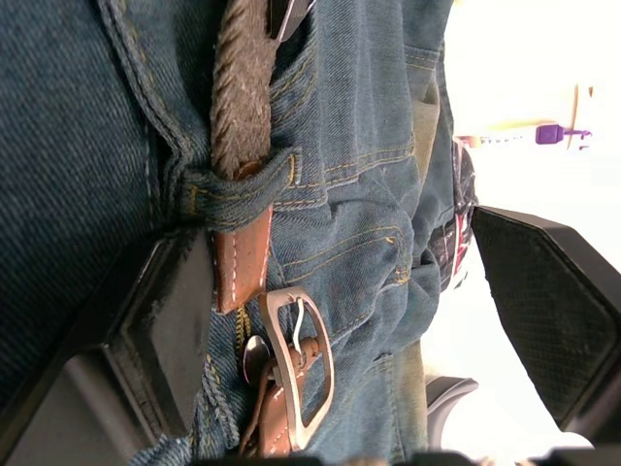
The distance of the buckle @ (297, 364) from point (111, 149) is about 8 cm.
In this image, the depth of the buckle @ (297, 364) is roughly 12 cm.
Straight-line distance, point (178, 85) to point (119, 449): 7 cm.
